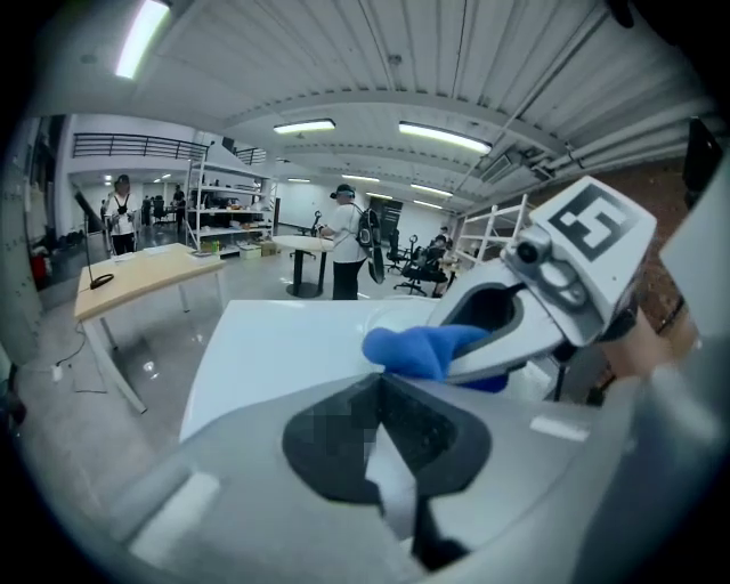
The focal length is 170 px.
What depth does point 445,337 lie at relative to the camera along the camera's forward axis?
105 mm

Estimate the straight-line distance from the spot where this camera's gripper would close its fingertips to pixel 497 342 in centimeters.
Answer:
7.9

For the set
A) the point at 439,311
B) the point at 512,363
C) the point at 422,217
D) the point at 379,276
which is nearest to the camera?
the point at 512,363

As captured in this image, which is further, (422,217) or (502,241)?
(422,217)

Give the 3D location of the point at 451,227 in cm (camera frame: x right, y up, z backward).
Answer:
(249.5, 194.5, -494.5)

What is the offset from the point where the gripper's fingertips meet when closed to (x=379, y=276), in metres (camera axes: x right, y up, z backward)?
(0.070, 0.187, -1.715)

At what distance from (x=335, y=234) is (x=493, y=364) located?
5.750 ft

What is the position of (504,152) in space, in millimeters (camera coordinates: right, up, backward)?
(2075, 2145, -1823)

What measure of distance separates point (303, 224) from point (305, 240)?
391.8cm

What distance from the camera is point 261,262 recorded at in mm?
3200

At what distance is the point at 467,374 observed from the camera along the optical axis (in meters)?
0.10

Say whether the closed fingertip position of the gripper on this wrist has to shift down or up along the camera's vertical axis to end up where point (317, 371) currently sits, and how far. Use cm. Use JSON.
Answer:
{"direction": "down", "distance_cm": 3.6}

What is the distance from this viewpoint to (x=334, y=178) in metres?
4.89

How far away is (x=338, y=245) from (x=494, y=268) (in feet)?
5.68

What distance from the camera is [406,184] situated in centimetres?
459.1

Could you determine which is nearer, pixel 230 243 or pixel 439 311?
pixel 439 311

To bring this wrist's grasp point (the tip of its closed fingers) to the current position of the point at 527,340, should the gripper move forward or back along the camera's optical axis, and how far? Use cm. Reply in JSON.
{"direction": "back", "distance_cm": 2.6}

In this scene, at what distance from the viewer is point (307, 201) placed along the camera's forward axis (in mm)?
5293

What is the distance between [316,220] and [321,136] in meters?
1.92

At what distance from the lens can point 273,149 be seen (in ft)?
10.66

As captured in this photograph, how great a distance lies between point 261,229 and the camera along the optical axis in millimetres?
3681

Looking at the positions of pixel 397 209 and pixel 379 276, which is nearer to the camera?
pixel 379 276

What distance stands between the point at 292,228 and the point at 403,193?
4.01 meters

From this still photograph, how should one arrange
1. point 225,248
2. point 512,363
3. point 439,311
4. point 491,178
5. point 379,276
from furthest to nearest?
point 225,248
point 491,178
point 379,276
point 439,311
point 512,363

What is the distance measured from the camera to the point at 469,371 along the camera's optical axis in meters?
0.10

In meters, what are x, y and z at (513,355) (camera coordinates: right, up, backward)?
(0.090, -0.042, -0.086)

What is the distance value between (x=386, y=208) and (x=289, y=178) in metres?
3.64
